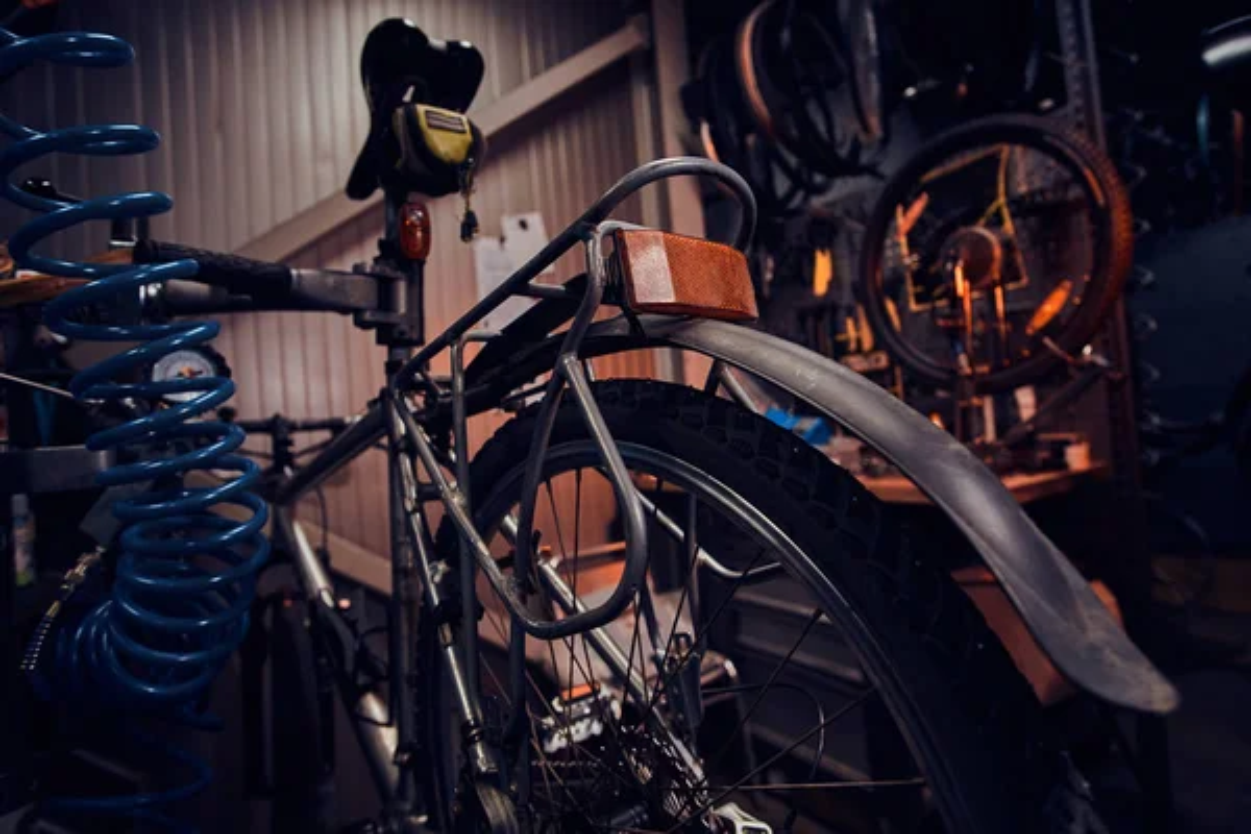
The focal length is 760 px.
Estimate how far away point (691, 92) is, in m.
1.952
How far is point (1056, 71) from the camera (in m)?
1.917
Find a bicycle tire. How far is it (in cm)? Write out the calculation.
Position in the image: (1101, 261)
Edge pixels: (874, 332), (1114, 169)
Size in pixels = √((1114 − 874)² + (332 − 169)²) = 290 px
True size ≈ 61.1 cm
Depth = focal length × true size ÷ size in pixels = 760 × 61.1 ÷ 290 = 160.1 cm
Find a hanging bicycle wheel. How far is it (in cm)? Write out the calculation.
Position in the image: (995, 253)
Edge pixels: (895, 355), (1097, 151)
Size in pixels = √((1097 − 895)² + (355 − 151)²) = 287 px
True size ≈ 68.3 cm
Depth = focal length × true size ÷ size in pixels = 760 × 68.3 ÷ 287 = 180.9 cm
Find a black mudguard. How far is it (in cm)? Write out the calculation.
Position in the image: (924, 468)
Edge pixels: (524, 336), (1174, 693)
Size in pixels = √((1174 − 524)² + (693 − 336)²) = 742 px
True size ≈ 51.8 cm
Depth = focal length × true size ÷ size in pixels = 760 × 51.8 ÷ 742 = 53.1 cm
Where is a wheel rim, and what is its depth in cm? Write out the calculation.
Position in the image: (1016, 249)
Edge pixels: (878, 334), (1097, 180)
Size in pixels = √((1097 − 878)² + (334 − 180)²) = 268 px
True size ≈ 61.6 cm
Depth = focal length × true size ÷ size in pixels = 760 × 61.6 ÷ 268 = 174.7 cm
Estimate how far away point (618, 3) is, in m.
2.018
